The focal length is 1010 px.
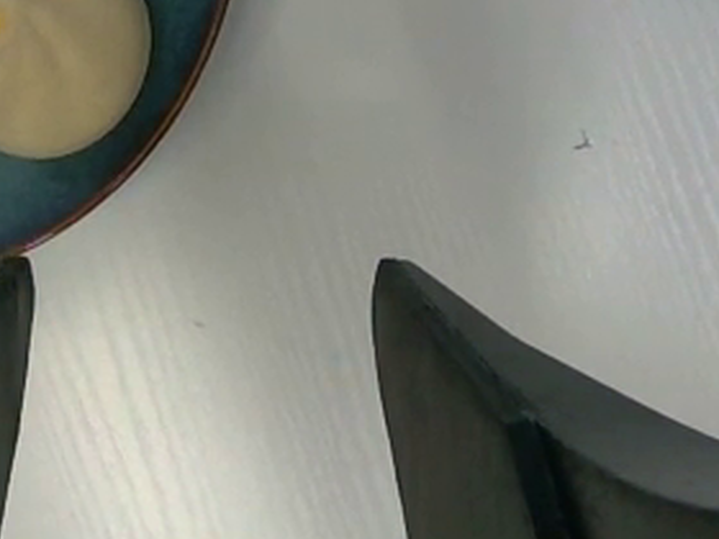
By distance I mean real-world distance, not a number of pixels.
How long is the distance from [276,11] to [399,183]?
0.195ft

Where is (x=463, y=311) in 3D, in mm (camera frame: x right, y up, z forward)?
(12, -5, 122)

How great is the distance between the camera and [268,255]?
29.1 cm

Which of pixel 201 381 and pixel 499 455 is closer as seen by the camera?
pixel 499 455

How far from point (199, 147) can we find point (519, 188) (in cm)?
9.0

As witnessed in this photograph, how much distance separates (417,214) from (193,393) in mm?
85

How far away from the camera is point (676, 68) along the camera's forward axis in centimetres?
27.4

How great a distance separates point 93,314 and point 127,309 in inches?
0.42

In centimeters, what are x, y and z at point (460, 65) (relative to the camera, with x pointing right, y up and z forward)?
(2.7, 5.6, 27.7)

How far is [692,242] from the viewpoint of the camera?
282 mm

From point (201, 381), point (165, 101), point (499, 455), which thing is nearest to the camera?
point (499, 455)

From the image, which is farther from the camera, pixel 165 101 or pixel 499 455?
pixel 165 101

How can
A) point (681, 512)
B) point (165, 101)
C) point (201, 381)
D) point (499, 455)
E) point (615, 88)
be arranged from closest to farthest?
point (681, 512)
point (499, 455)
point (165, 101)
point (615, 88)
point (201, 381)

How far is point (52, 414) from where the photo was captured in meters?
0.304

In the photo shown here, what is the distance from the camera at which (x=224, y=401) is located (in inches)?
11.80

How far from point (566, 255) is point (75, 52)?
142mm

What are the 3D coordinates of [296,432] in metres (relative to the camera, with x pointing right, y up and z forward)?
(-0.019, -0.047, 0.300)

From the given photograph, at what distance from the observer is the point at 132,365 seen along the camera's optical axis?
30.0 cm

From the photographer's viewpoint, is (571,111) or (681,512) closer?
(681,512)

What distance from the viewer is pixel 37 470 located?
12.13 inches

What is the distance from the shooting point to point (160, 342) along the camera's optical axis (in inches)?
11.72

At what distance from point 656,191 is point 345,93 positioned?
0.087 meters

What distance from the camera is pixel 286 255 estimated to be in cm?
29.0
